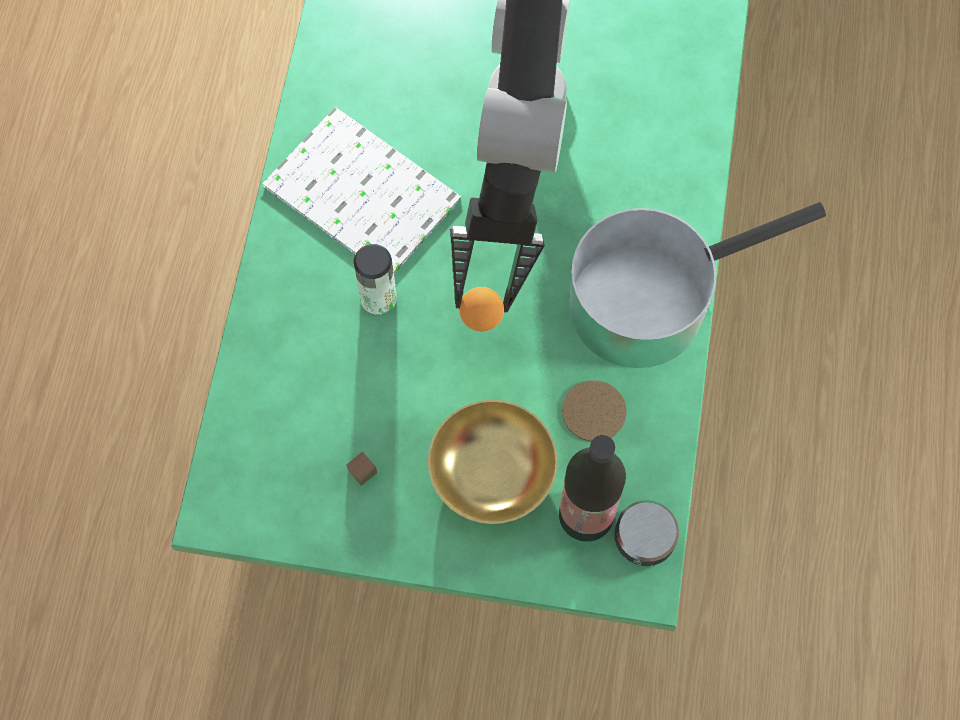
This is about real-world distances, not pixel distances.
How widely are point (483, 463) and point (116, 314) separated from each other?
1098 millimetres

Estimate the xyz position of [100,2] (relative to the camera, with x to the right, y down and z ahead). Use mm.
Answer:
(-801, -755, 3136)

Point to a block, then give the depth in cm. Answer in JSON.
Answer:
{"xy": [361, 468], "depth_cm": 204.0}

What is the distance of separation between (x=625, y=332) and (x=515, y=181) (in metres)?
0.382

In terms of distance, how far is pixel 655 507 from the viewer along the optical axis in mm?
2013

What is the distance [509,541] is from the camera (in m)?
2.032

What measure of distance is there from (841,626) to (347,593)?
0.886m

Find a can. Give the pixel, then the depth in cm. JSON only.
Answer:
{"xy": [646, 533], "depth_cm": 200.0}

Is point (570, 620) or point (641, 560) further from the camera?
point (570, 620)

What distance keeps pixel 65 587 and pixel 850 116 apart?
1.792m

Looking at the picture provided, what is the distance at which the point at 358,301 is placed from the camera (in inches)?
85.16

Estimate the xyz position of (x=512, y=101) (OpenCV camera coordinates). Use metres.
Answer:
(0.040, -0.314, 1.806)

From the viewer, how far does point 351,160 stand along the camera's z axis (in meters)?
2.235

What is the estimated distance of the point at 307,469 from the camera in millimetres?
2070

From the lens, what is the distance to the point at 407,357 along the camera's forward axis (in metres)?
2.131

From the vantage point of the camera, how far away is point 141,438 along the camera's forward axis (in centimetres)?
278.2

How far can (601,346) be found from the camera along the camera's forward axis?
2092 mm

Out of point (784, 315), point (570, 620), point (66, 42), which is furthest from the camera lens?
point (66, 42)

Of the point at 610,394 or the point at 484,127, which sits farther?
the point at 610,394
